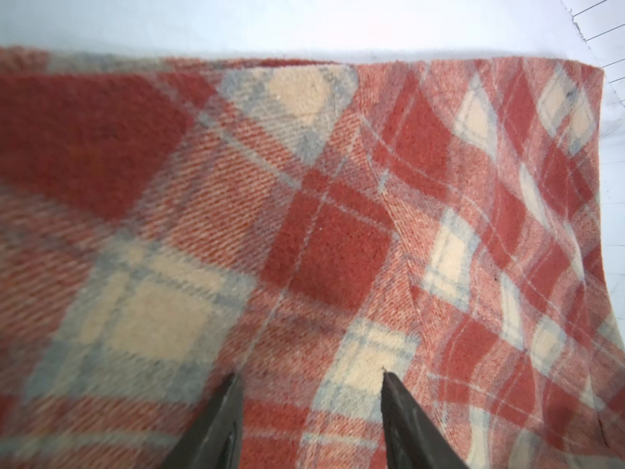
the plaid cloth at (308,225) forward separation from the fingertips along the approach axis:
3 centimeters.
